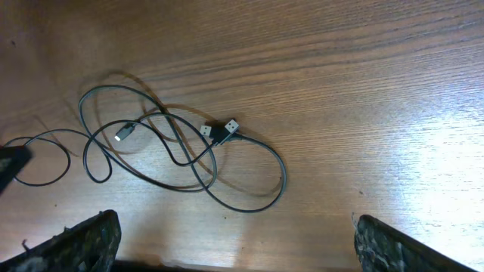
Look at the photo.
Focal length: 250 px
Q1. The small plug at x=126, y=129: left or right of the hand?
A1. left

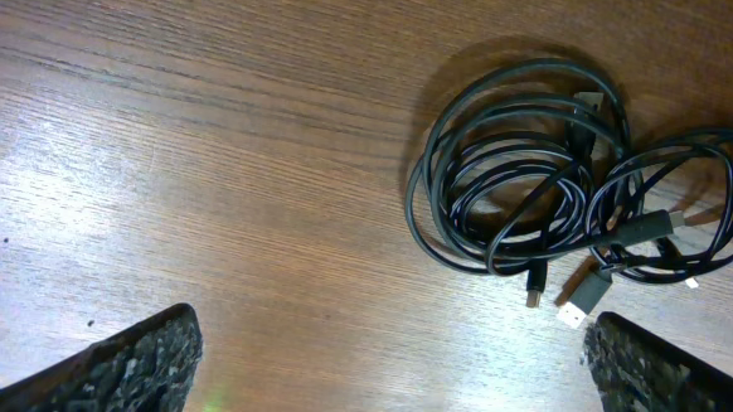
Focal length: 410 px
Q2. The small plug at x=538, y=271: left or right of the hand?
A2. right

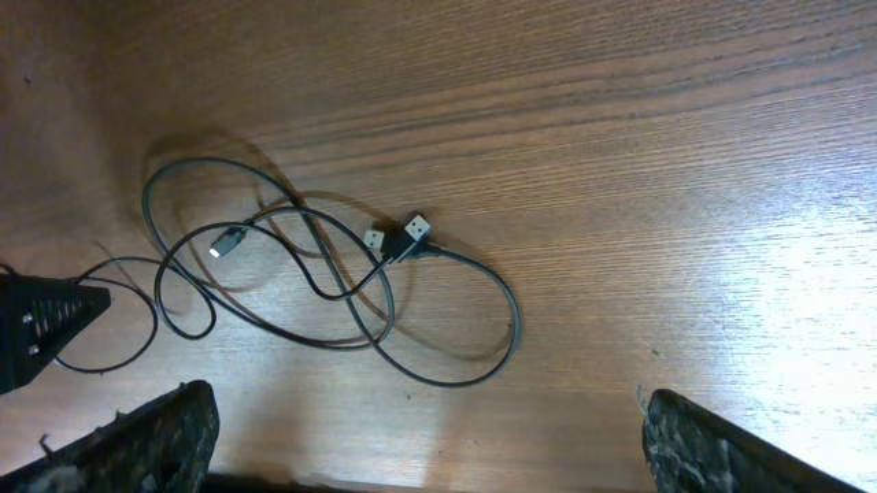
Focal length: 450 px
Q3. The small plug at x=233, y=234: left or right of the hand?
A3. left

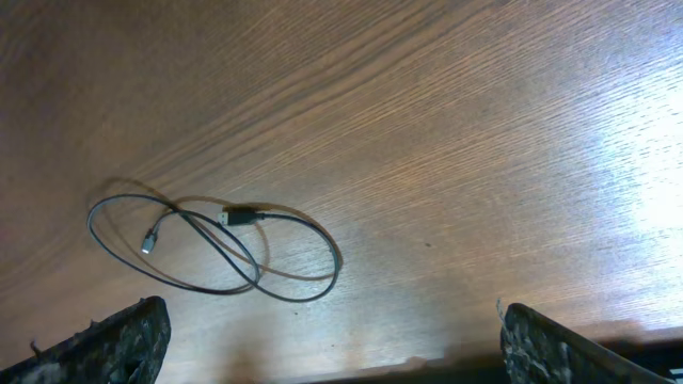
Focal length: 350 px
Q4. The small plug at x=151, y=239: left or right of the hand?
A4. left

